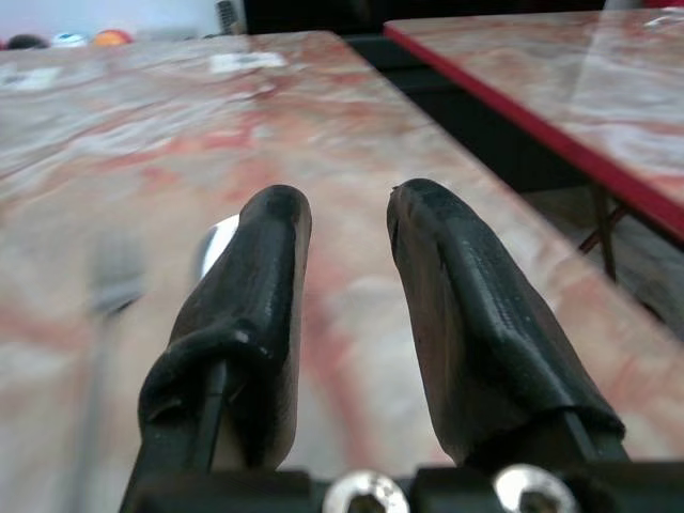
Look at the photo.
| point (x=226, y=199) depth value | 308 millimeters |
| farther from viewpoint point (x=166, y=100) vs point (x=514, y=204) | point (x=166, y=100) |
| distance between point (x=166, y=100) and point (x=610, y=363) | 493 millimeters |
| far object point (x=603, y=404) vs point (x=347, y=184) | point (x=347, y=184) |
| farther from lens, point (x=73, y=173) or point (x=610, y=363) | point (x=73, y=173) |
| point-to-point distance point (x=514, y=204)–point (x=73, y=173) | 340 millimeters |
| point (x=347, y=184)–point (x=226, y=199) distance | 90 millimeters |
